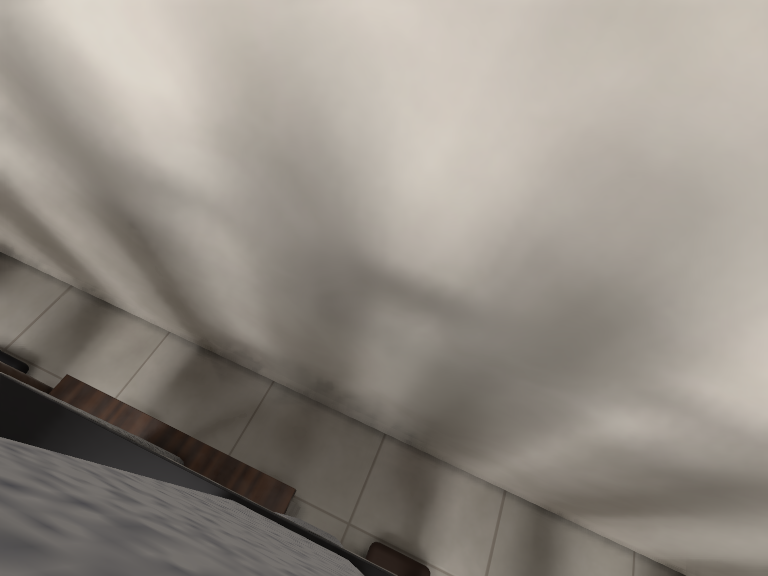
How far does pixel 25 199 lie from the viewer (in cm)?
132.0

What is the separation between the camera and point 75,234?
4.583 ft

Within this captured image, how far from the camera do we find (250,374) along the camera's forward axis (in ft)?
6.361

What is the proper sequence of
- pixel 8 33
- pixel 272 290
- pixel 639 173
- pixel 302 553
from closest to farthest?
pixel 302 553 < pixel 639 173 < pixel 8 33 < pixel 272 290

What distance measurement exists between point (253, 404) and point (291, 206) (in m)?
1.389

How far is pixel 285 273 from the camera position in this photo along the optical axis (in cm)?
98.6

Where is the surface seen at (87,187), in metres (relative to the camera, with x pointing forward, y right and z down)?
(1.054, -0.793, -0.269)

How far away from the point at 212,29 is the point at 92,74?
0.329 m

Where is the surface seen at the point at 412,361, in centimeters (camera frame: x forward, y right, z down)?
(109.7, 7.9, 20.5)

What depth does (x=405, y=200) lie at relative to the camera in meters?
0.624

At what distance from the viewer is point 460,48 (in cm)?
41.8

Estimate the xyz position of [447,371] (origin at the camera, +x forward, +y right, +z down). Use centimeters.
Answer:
(105.7, 17.0, 22.4)

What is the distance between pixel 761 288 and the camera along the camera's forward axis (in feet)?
1.631

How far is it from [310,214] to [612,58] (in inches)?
20.74

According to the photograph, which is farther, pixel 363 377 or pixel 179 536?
pixel 363 377

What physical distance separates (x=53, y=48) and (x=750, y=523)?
1891mm

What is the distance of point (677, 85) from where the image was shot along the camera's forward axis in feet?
1.209

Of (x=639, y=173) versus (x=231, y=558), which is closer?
(x=231, y=558)

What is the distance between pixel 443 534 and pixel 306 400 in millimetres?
840

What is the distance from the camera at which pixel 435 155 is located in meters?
0.536

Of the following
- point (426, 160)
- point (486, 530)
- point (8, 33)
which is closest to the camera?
point (426, 160)

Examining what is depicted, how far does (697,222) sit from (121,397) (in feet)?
7.074
